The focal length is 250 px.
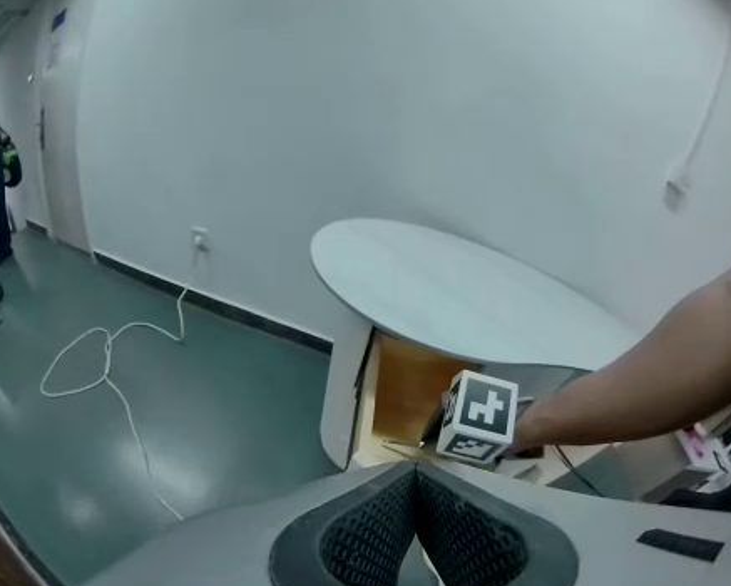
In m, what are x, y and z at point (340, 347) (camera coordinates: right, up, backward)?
(-0.061, -0.126, -0.588)

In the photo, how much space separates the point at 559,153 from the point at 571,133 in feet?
0.258

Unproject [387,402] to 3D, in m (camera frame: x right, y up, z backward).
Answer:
(0.041, -0.223, -0.482)

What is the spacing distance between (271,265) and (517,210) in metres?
1.001

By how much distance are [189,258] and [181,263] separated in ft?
0.291

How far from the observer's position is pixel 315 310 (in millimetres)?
1171

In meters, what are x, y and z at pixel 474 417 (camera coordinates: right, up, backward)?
(0.108, -0.124, -0.218)

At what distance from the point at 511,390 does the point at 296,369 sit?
109.7cm

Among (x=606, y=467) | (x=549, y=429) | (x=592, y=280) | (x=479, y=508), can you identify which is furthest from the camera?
(x=606, y=467)

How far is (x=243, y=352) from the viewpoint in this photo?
1.191 meters

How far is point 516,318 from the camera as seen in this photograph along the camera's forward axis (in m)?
0.433

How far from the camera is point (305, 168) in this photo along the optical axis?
913 mm

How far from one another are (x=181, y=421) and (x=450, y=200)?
1.281 metres

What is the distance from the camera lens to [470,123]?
0.697 metres

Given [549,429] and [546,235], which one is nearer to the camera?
[549,429]

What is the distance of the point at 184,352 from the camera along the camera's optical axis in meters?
1.099

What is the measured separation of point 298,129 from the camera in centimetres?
85.9

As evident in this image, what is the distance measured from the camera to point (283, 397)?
40.63 inches

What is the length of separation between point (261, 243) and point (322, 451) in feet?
2.929

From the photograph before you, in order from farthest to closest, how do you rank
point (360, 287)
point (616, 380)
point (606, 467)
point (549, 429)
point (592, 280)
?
1. point (606, 467)
2. point (592, 280)
3. point (360, 287)
4. point (549, 429)
5. point (616, 380)

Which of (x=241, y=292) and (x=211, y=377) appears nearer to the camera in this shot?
(x=211, y=377)

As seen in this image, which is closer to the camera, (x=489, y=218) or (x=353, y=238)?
(x=353, y=238)

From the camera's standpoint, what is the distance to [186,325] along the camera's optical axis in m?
1.242
